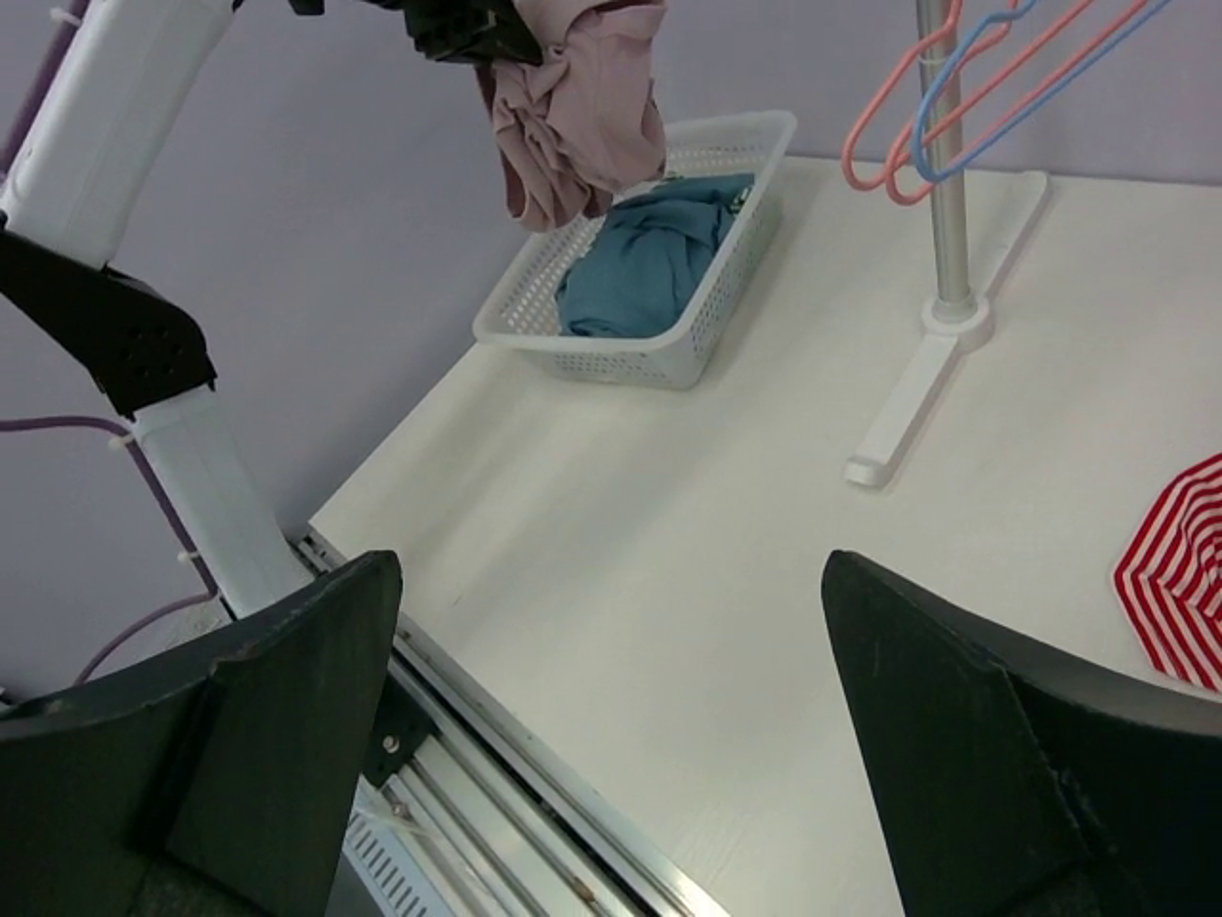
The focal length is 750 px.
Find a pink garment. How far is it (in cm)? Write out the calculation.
Location: (579, 132)
Edge pixels: (492, 116), (658, 113)
Size in the image = sqrt((658 - 492)^2 + (116 - 113)^2) = 166 px
Actual size: about 14.1 cm
Distance from the camera = focal length * actual size / size in the image = 750 * 14.1 / 166 = 63.7 cm
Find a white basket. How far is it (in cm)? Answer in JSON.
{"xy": [732, 144], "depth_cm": 82.9}
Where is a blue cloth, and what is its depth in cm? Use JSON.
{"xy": [642, 268], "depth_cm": 74.6}
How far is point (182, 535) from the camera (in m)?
0.622
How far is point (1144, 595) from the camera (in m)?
0.465
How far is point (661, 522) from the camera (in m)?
0.661
